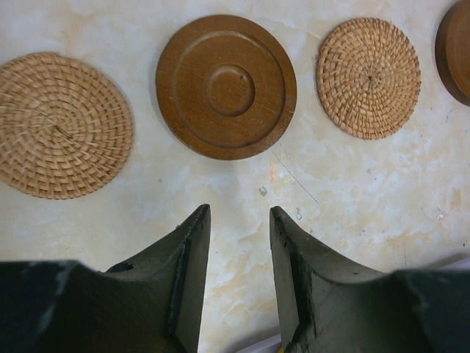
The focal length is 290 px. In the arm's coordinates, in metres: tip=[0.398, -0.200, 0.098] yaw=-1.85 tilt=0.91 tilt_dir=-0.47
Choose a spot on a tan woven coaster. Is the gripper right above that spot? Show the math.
Tan woven coaster: pixel (66, 120)
Spot straight below the gripper: (218, 203)
Error right in the image ≈ -0.108 m
Error up in the image ≈ 0.060 m
Image right, in the arm's axes = (cos(yaw), sin(yaw)) = (cos(-1.85), sin(-1.85)) = (-0.276, -0.961)
Image up, in the arm's axes = (-sin(yaw), cos(yaw)) = (0.961, -0.276)
Move = error right × image right + error up × image up = -0.108 × (-0.276, -0.961) + 0.060 × (0.961, -0.276) = (0.087, 0.087) m
Goal = tip + move = (0.398, -0.200) + (0.087, 0.087) = (0.485, -0.113) m
Distance to move = √(0.087² + 0.087²) = 0.123 m
Lined up (within 0.02 m)? 0.123 ≥ 0.02, so no
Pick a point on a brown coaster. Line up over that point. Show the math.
Brown coaster: pixel (225, 79)
Spot straight below the gripper: (218, 203)
Error right in the image ≈ 0.005 m
Error up in the image ≈ 0.096 m
Image right, in the arm's axes = (cos(yaw), sin(yaw)) = (cos(-1.85), sin(-1.85)) = (-0.276, -0.961)
Image up, in the arm's axes = (-sin(yaw), cos(yaw)) = (0.961, -0.276)
Move = error right × image right + error up × image up = 0.005 × (-0.276, -0.961) + 0.096 × (0.961, -0.276) = (0.091, -0.031) m
Goal = tip + move = (0.398, -0.200) + (0.091, -0.031) = (0.489, -0.231) m
Distance to move = √(0.091² + (-0.031)²) = 0.096 m
Lined up already (within 0.02 m)? 0.096 ≥ 0.02, so no
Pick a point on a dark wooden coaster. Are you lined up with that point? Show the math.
Dark wooden coaster: pixel (452, 47)
Spot straight below the gripper: (218, 203)
Error right in the image ≈ 0.222 m
Error up in the image ≈ 0.143 m
Image right, in the arm's axes = (cos(yaw), sin(yaw)) = (cos(-1.85), sin(-1.85)) = (-0.276, -0.961)
Image up, in the arm's axes = (-sin(yaw), cos(yaw)) = (0.961, -0.276)
Move = error right × image right + error up × image up = 0.222 × (-0.276, -0.961) + 0.143 × (0.961, -0.276) = (0.076, -0.253) m
Goal = tip + move = (0.398, -0.200) + (0.076, -0.253) = (0.474, -0.453) m
Distance to move = √(0.076² + (-0.253)²) = 0.264 m
Lined up (within 0.02 m)? 0.264 ≥ 0.02, so no
